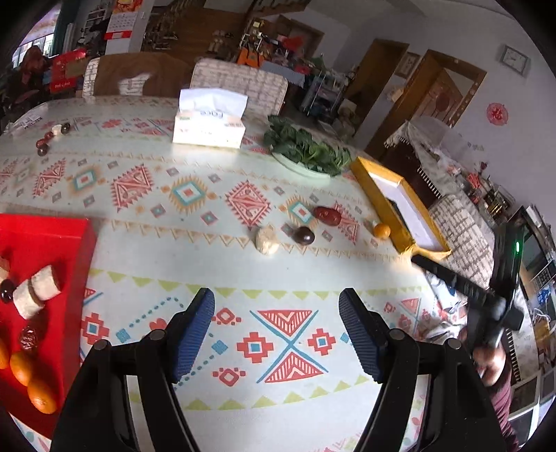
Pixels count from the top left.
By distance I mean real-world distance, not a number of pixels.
the spot at pixel (121, 246) distance from the spot at pixel (343, 241) = 32.8 cm
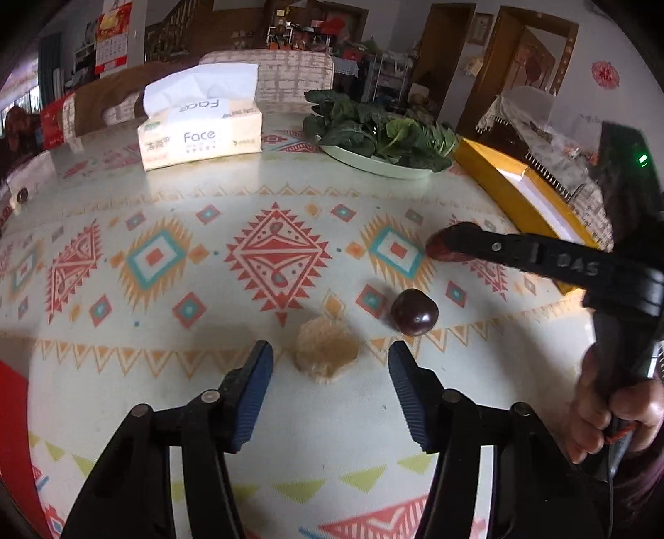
the spot at pixel (209, 94) distance from the spot at pixel (178, 223) = 16.3 cm
